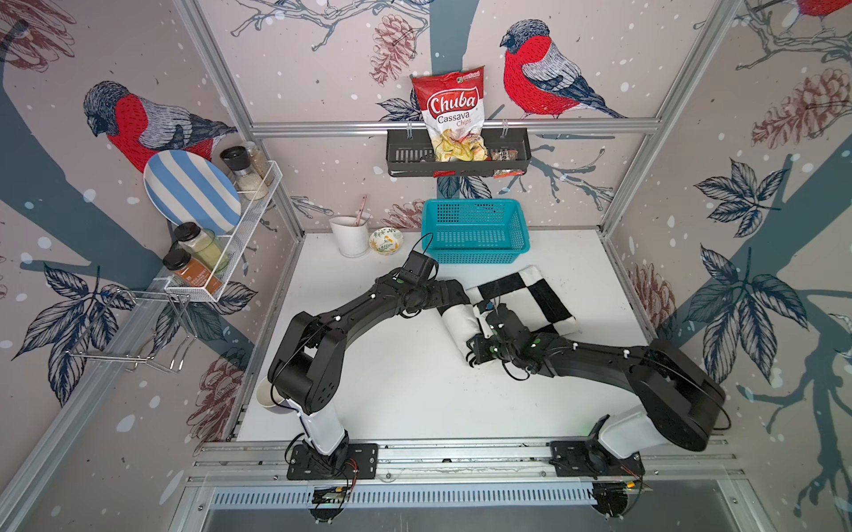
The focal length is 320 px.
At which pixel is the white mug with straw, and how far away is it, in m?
(350, 232), 1.062 m
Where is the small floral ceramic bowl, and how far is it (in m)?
(386, 241), 1.190 m
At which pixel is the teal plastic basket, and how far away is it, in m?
(468, 231), 1.232 m
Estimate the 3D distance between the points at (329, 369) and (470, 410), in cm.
48.8
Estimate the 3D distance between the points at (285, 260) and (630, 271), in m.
1.256
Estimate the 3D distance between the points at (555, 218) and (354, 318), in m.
0.966
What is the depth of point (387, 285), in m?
0.660
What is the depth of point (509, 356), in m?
0.723
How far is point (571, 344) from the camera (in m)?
0.607
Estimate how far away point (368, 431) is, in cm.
81.2
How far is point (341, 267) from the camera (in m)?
1.143
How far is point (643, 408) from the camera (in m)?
0.470
